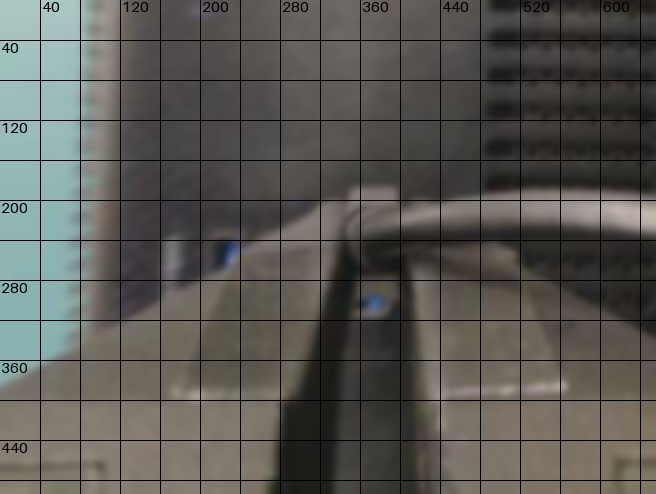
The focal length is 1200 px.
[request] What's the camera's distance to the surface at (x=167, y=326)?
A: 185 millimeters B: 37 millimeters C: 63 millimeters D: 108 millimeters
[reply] D
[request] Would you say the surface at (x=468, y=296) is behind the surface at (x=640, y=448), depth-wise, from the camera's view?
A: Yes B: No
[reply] A
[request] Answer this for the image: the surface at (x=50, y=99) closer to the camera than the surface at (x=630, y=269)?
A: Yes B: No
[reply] B
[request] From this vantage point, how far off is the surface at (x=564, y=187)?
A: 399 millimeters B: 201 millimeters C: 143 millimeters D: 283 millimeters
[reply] B
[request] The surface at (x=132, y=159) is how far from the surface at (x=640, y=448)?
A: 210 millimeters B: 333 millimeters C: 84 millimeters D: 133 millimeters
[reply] D
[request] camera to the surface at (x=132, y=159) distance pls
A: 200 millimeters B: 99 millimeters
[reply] A
